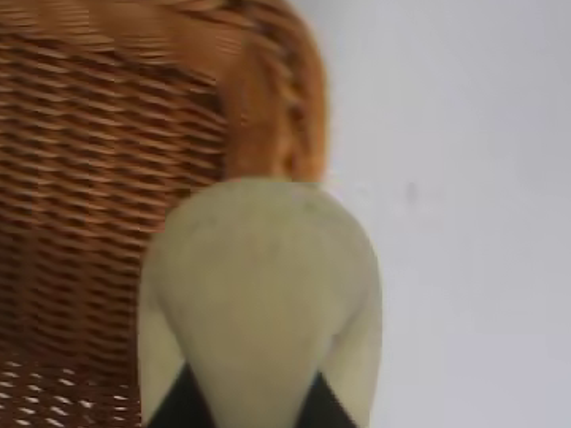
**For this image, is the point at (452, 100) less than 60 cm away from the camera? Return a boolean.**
True

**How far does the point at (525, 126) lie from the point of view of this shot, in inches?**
Around 11.0 in

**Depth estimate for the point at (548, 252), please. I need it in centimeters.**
Around 29.0 cm

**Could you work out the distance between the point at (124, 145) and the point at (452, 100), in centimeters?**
Around 11.6 cm

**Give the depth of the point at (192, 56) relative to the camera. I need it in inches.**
Around 10.4 in

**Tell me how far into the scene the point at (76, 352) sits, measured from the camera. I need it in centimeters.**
Around 31.0 cm

